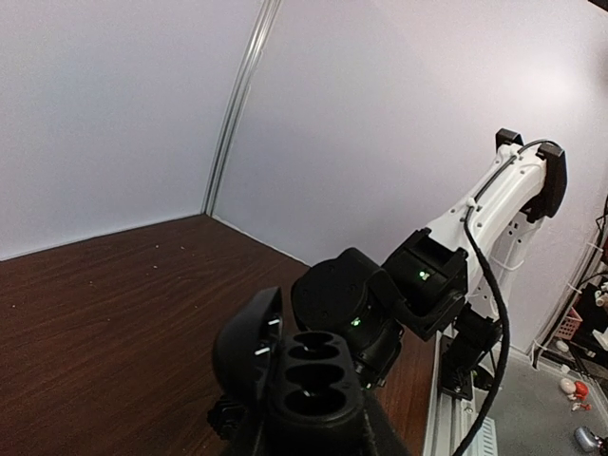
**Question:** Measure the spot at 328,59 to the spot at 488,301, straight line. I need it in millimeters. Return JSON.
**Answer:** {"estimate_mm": 686}

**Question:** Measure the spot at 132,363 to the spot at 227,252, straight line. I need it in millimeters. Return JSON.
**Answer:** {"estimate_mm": 409}

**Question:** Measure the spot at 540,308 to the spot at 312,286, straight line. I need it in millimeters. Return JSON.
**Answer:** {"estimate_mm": 715}

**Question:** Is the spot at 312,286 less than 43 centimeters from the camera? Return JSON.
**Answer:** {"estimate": true}

